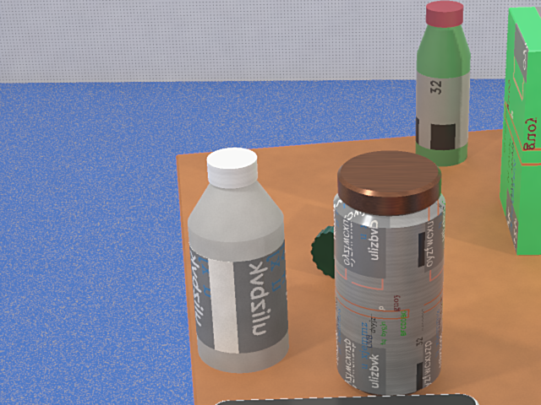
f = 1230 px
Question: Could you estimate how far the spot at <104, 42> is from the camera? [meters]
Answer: 3.44 m

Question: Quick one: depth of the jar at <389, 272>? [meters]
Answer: 0.69 m

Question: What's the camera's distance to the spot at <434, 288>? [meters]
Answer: 0.71 m

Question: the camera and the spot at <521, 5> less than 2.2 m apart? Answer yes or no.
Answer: no

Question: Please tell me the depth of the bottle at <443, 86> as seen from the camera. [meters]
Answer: 0.99 m

